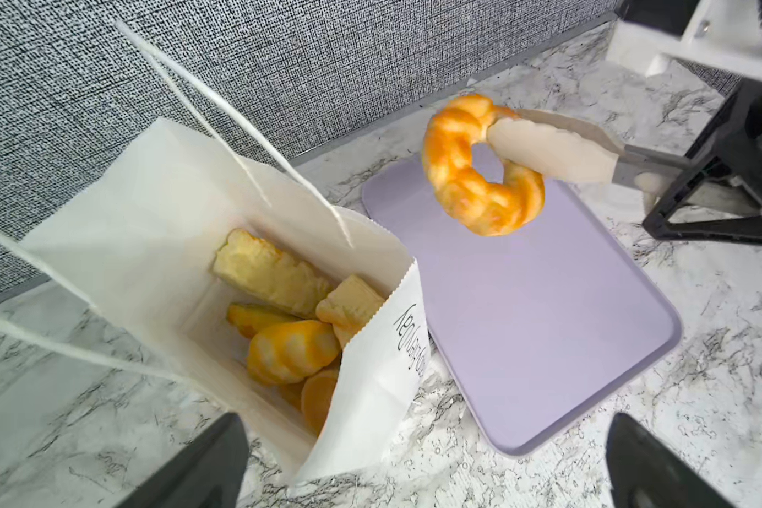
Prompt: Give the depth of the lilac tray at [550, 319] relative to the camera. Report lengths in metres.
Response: 0.446

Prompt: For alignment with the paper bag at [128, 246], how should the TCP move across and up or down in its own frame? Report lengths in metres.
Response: left: 0.212, down: 0.047

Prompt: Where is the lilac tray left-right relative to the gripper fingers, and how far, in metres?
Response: right: 0.161

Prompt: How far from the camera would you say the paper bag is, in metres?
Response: 0.269

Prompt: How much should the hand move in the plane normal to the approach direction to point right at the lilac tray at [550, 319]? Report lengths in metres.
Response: right: 0.161, down: 0.209

